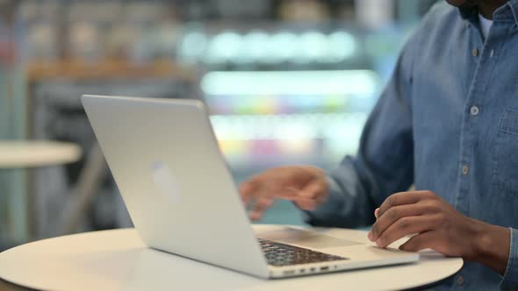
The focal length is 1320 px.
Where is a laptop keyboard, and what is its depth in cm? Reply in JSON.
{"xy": [292, 254], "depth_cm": 174.1}
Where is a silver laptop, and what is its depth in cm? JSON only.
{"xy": [203, 193], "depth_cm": 165.2}
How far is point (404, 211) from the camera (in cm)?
177.4
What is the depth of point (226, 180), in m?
1.594
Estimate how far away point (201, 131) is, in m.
1.592
